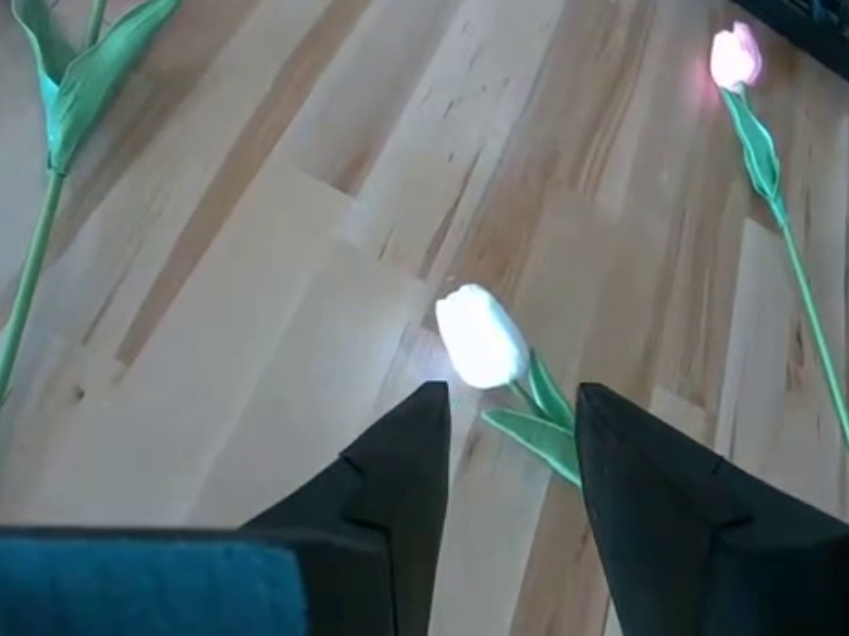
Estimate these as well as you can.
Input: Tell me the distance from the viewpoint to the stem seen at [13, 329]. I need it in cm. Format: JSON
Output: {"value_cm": 21.0}
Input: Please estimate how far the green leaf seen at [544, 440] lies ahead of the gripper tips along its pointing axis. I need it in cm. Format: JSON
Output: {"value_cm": 13.0}
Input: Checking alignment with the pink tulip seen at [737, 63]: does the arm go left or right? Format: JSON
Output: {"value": "right"}
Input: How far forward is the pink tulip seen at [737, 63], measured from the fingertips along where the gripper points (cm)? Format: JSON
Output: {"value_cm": 34.4}
